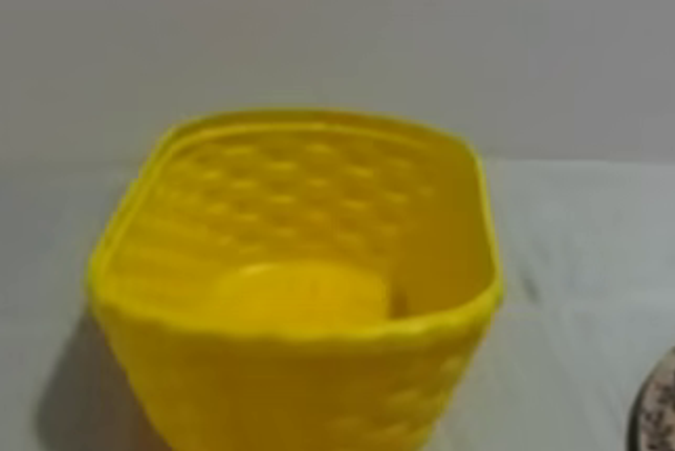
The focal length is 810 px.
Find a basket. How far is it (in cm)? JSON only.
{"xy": [294, 286], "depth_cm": 54.2}
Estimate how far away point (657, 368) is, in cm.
46.1
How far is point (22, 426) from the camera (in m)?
0.45
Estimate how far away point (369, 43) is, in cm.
64.7
